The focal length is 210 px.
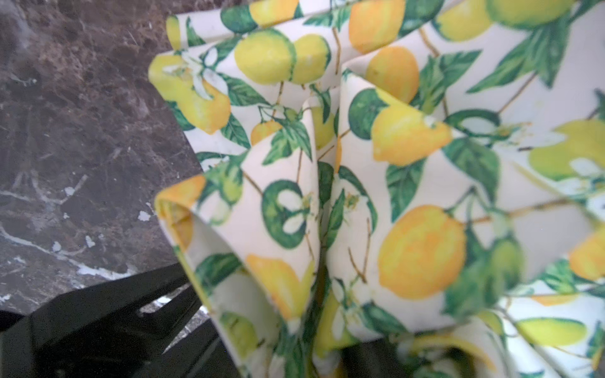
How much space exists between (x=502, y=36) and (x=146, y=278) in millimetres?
168

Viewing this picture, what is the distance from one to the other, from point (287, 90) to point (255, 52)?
1.8 cm

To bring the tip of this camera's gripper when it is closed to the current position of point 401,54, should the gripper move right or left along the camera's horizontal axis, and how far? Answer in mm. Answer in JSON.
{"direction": "right", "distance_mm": 37}

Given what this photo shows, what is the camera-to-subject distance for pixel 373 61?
0.08 metres

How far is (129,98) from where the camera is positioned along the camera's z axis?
0.418 ft

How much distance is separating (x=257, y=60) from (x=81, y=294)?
0.12m

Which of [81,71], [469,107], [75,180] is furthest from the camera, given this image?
[75,180]

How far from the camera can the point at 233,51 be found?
85mm

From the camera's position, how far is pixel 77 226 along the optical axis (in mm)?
166

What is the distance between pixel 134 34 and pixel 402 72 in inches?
5.55

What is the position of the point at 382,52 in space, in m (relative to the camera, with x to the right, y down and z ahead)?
(0.030, -0.047, 0.078)

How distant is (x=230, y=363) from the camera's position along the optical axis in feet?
0.20

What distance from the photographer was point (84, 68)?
0.420 feet

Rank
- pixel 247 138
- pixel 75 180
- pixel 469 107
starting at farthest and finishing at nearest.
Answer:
pixel 75 180
pixel 247 138
pixel 469 107

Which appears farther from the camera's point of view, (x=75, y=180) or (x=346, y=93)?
(x=75, y=180)

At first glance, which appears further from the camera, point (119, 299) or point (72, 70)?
point (72, 70)

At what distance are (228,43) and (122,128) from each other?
0.10 m

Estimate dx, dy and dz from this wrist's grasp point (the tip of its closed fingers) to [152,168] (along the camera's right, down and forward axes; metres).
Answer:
(-0.097, -0.062, 0.044)

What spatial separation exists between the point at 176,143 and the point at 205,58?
62 millimetres

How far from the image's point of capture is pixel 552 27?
64mm

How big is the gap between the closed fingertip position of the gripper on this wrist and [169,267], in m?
0.07

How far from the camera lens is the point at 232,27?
91mm

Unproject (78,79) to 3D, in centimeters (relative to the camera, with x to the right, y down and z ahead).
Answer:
(-13.9, -6.3, 13.1)

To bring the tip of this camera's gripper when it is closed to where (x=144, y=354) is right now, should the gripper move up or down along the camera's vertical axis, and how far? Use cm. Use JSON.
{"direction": "down", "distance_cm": 3.5}

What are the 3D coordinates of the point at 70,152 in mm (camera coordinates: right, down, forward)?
(-162, -23, 147)

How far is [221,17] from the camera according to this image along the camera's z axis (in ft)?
0.30

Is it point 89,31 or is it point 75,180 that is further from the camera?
point 75,180
